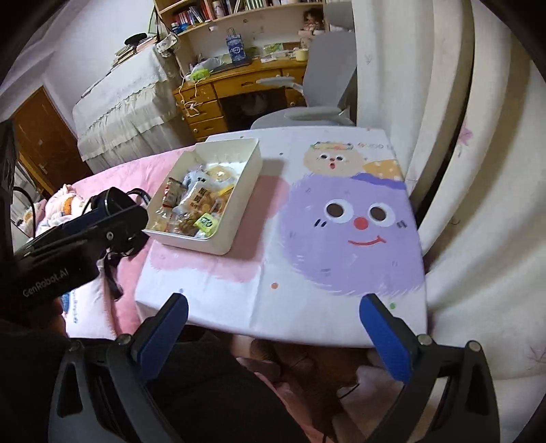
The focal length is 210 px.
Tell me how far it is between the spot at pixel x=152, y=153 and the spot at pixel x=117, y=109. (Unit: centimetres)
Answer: Looks like 61.0cm.
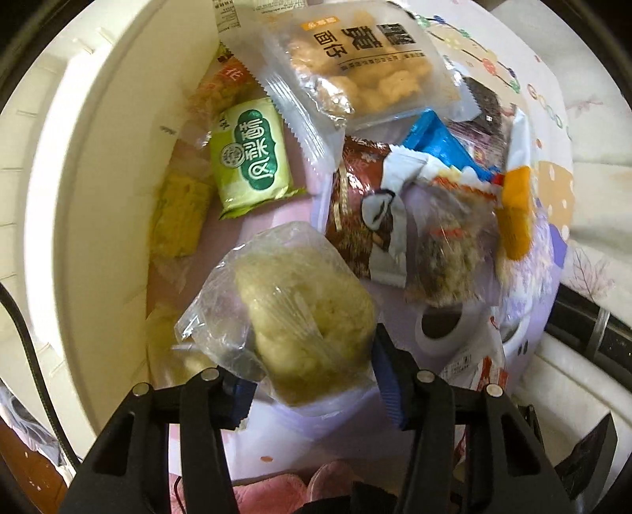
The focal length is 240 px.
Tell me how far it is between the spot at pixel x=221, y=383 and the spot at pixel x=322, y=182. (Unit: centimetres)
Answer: Looks like 11.0cm.
